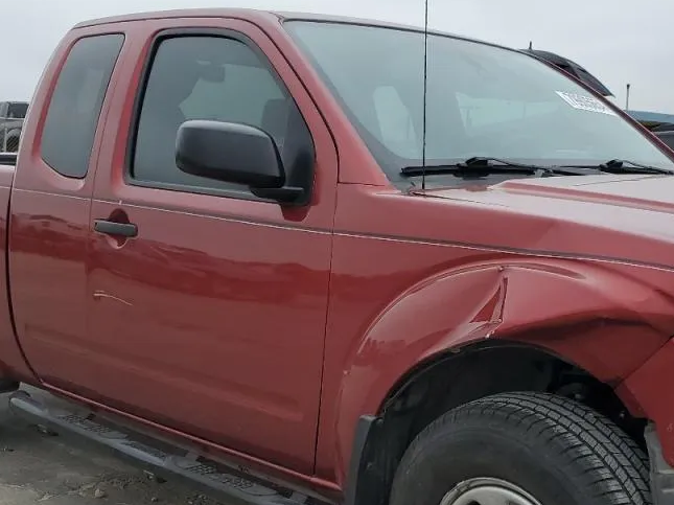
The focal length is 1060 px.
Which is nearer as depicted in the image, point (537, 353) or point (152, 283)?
point (537, 353)

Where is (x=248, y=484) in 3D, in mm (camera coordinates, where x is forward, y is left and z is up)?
(3288, 277, -723)

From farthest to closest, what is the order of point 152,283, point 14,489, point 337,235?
point 14,489
point 152,283
point 337,235

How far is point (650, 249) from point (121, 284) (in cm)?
198

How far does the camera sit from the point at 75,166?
4031 millimetres

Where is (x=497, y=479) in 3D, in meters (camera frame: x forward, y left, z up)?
(2.44, -0.38, -0.53)

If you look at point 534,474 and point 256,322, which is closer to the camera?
point 534,474

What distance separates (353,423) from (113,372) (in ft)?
4.15

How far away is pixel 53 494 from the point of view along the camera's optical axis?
448 centimetres

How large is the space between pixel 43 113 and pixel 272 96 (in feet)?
4.64

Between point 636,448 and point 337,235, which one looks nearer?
point 636,448

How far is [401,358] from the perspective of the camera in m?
2.66

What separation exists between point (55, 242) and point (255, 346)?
1205mm

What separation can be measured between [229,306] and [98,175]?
3.08 ft

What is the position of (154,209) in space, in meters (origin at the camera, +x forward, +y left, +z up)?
(3.55, 0.59, 0.13)

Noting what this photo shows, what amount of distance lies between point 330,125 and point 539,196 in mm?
652

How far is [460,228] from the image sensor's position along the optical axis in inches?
103

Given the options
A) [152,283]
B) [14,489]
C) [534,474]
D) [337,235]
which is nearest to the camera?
[534,474]

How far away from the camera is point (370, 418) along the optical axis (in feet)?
9.01

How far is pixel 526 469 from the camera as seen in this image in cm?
235

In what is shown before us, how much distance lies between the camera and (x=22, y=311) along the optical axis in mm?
4253

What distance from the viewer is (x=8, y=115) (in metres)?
27.5

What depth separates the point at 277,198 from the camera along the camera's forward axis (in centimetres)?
306
